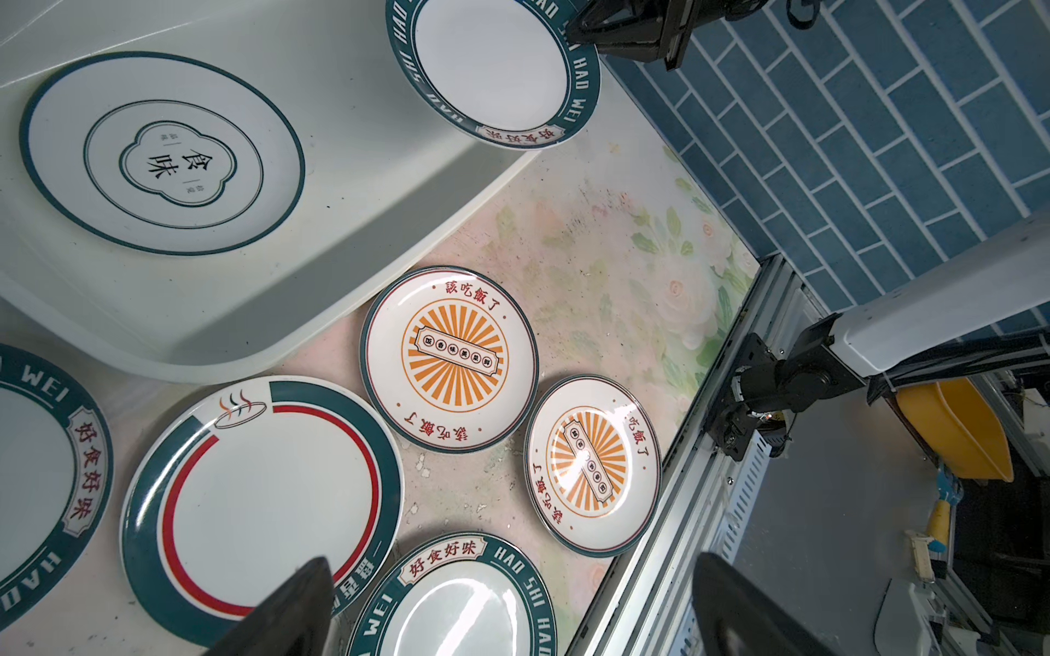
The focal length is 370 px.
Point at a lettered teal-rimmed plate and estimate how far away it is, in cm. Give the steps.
Location: (461, 599)
Endpoints: (372, 593), (548, 593)
Apparent span = 548 - 372 = 176 px
Physical span ≈ 15.6 cm
Distance from the camera = focal length · physical span / apparent span = 370 · 15.6 / 176 = 32.8 cm
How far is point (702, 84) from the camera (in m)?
0.61
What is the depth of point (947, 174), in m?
0.51
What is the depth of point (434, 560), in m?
0.32
